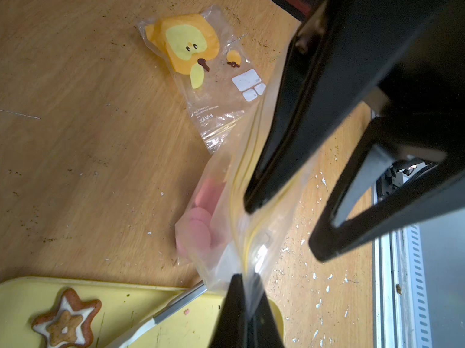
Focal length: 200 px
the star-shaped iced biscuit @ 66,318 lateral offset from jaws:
Left 163 mm.
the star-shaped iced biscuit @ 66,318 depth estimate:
187 mm.
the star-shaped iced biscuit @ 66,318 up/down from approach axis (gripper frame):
Down 111 mm.
